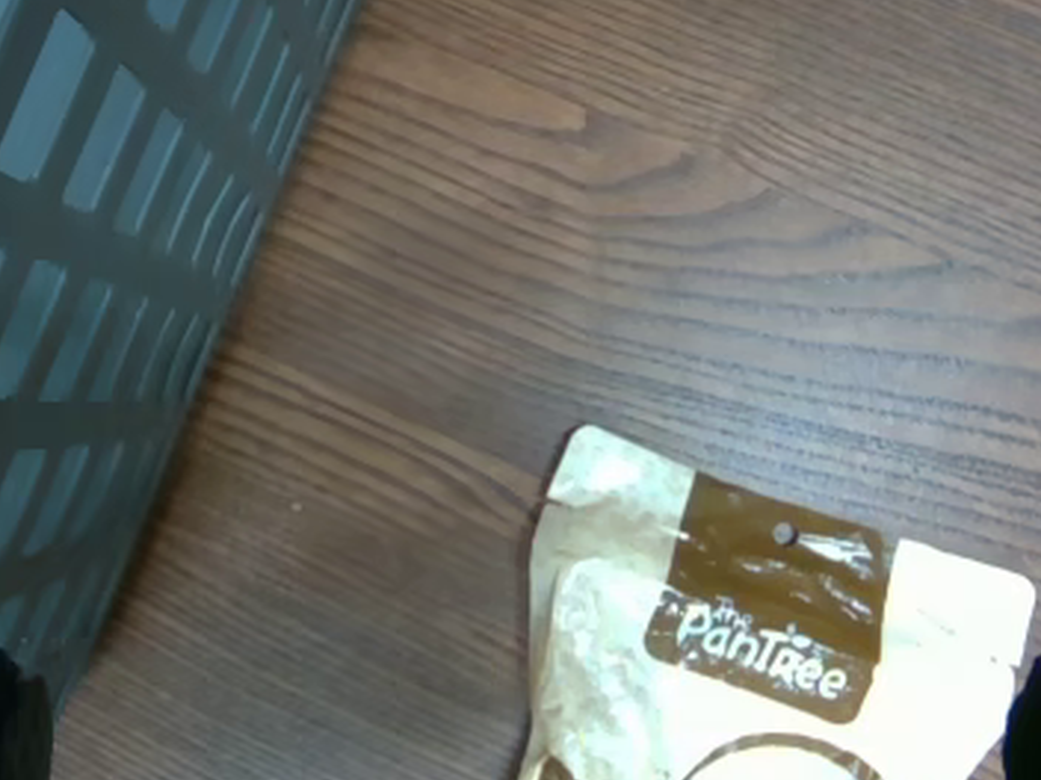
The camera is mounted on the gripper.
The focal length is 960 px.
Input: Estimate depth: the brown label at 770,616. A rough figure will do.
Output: about 12 in
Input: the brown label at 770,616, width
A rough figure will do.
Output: about 3 in
